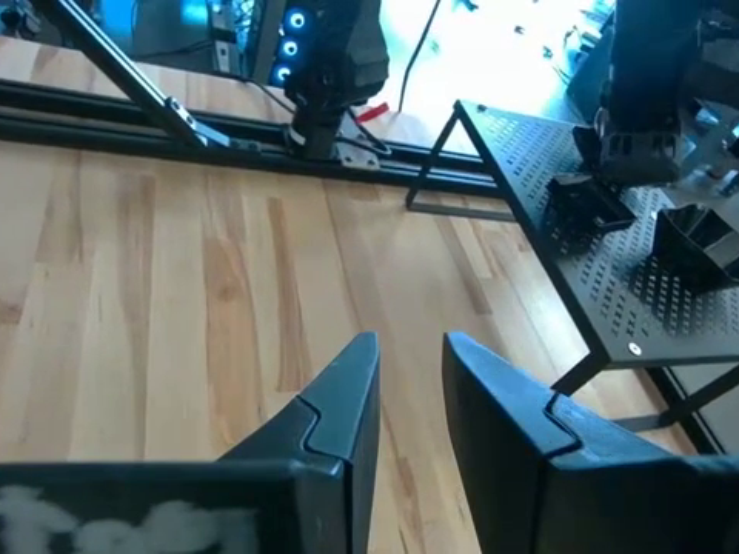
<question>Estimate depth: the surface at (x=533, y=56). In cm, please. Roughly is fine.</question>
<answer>384 centimeters.</answer>
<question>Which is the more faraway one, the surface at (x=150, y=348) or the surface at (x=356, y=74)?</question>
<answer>The surface at (x=356, y=74).</answer>
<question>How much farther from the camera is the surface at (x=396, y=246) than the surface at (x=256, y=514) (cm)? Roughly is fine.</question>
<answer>54 centimeters.</answer>
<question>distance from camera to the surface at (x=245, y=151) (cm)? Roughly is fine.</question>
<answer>56 centimeters.</answer>
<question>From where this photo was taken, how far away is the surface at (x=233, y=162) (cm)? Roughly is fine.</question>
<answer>56 centimeters.</answer>
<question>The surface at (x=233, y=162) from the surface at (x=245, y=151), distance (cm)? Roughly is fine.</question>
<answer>2 centimeters.</answer>
